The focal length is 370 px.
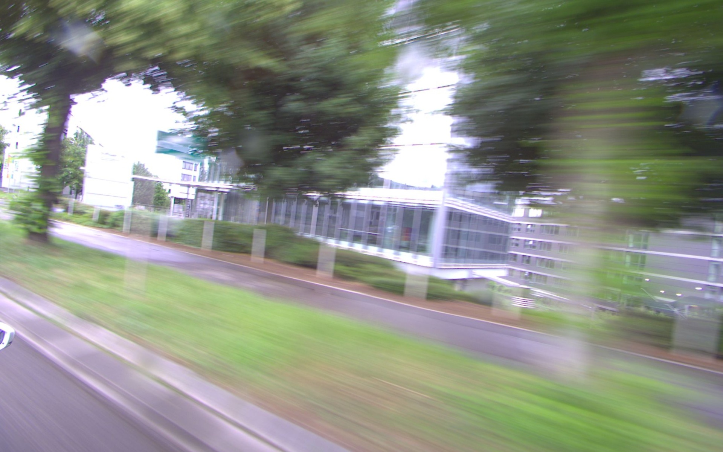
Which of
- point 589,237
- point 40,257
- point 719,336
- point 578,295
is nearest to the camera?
point 578,295

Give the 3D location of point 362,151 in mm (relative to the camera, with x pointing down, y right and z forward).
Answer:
(-2711, -41, 12394)

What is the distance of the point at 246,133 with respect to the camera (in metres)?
12.3

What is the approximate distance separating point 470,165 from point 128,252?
960cm

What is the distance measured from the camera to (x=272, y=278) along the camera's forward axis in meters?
9.26

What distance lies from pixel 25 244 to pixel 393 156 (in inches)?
373

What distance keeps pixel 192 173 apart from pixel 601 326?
526 cm

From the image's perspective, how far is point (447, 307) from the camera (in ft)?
26.6

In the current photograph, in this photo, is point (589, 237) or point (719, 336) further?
point (719, 336)

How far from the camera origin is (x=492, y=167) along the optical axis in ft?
30.4

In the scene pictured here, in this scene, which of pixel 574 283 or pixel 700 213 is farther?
pixel 700 213

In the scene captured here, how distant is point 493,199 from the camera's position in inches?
376

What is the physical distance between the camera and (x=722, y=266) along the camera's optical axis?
5522 cm

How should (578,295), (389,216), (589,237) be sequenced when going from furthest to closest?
1. (389,216)
2. (589,237)
3. (578,295)

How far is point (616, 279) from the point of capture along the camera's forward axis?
244 centimetres

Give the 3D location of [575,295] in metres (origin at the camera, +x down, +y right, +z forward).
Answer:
(0.38, 1.43, 2.51)

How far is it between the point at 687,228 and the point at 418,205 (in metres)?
17.0

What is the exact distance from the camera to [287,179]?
10105mm

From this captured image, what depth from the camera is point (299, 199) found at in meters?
11.4

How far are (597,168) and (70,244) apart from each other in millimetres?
11519

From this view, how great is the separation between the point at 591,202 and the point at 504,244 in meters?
30.8

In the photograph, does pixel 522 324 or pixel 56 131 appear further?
pixel 56 131

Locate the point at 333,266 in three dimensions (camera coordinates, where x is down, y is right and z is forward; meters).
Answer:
(0.78, -0.80, 9.99)
